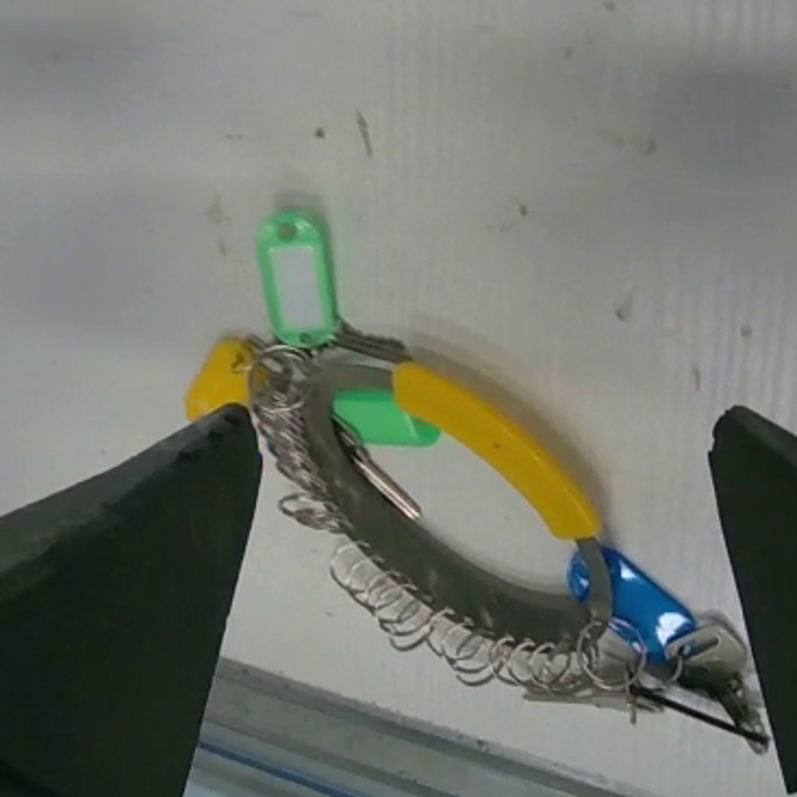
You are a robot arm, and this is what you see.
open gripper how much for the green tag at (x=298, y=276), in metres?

0.023

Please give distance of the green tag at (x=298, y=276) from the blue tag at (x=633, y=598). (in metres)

0.155

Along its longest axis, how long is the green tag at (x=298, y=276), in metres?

0.047

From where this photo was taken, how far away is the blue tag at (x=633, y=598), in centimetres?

28.1

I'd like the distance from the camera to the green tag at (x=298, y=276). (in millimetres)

283

